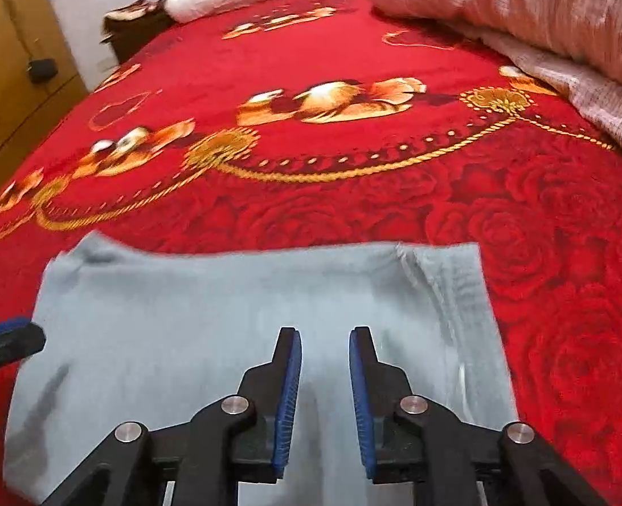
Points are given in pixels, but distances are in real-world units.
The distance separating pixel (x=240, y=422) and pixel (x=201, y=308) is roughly 13.1 cm.
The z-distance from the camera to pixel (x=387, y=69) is 38.7 cm.
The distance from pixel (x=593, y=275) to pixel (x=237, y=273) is 21.9 cm.
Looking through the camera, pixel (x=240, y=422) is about 7.2 cm away.
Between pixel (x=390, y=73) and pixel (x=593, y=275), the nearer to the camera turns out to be pixel (x=593, y=275).
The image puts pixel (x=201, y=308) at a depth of 19.4 cm.
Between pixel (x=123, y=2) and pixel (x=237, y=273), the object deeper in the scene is pixel (x=123, y=2).
